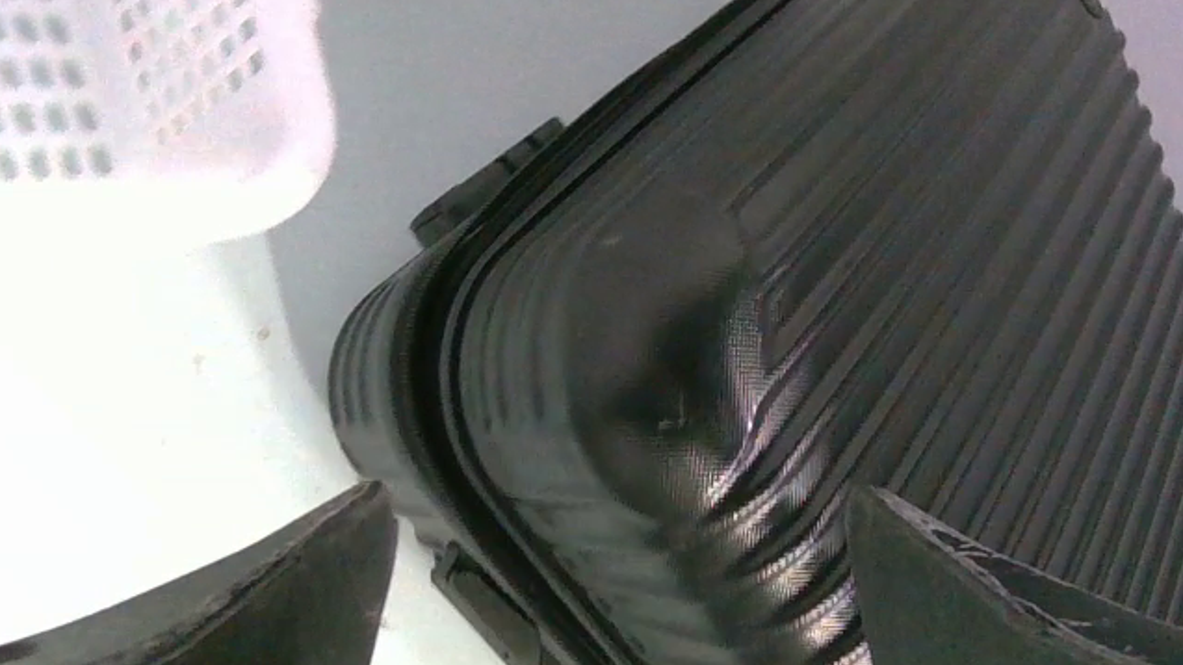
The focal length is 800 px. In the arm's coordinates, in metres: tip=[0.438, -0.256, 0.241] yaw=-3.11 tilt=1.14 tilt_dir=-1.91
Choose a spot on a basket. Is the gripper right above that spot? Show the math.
Basket: at (58, 88)
Going straight down, the gripper lands at: (273, 507)
Error right in the picture ≈ -0.085 m
Error up in the picture ≈ 0.152 m
Picture right, in the arm's axes = (cos(yaw), sin(yaw)) = (cos(-3.11), sin(-3.11)) = (-1.000, -0.032)
Picture up, in the arm's axes = (-sin(yaw), cos(yaw)) = (0.032, -1.000)
Move = error right * picture right + error up * picture up = -0.085 * (-1.000, -0.032) + 0.152 * (0.032, -1.000) = (0.090, -0.149) m
New position = tip + move = (0.438, -0.256) + (0.090, -0.149) = (0.528, -0.405) m
Length of the move = sqrt(0.090^2 + (-0.149)^2) = 0.174 m
Lined up (within 0.02 m)? 0.174 >= 0.02, so no
